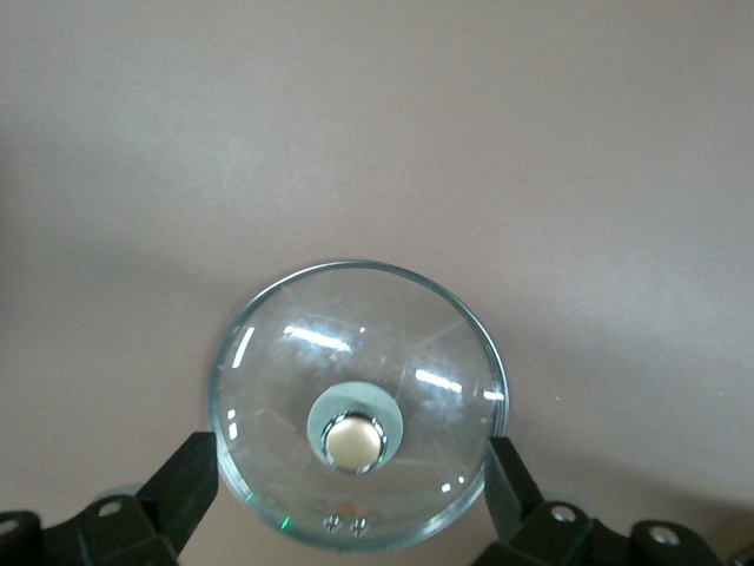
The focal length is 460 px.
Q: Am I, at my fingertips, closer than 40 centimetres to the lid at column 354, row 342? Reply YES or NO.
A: YES.
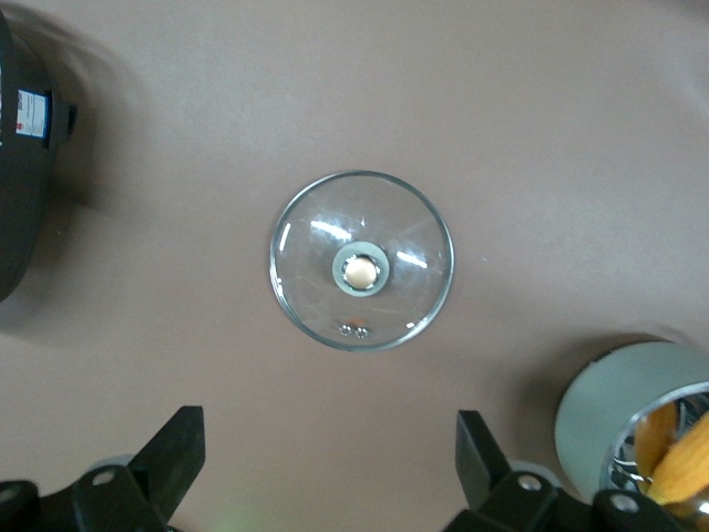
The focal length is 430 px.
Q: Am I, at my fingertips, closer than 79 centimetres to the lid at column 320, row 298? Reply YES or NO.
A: YES.
